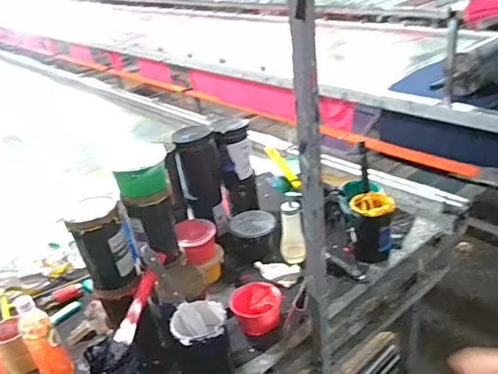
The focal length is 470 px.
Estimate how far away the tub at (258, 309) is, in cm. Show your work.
Edges: (255, 281), (255, 336)
Physical size ≈ 12.8 cm
Size in pixels = 336 - 281 = 55 px
Depth = focal length × physical size / size in pixels = 470 × 12.8 / 55 = 109.4 cm
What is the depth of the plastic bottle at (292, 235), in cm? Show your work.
Edges: (292, 198), (292, 265)
Physical size ≈ 17.4 cm
Size in pixels = 265 - 198 = 67 px
Depth = focal length × physical size / size in pixels = 470 × 17.4 / 67 = 122.1 cm
